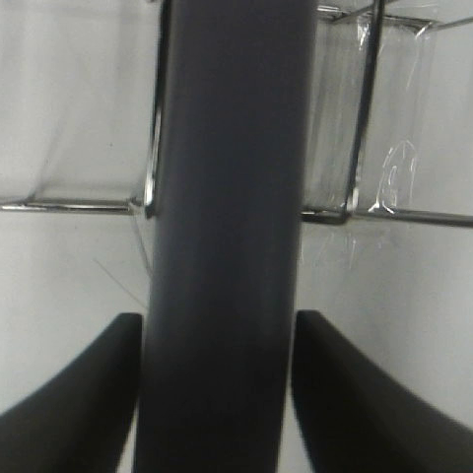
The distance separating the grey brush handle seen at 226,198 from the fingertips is 4.7 cm.
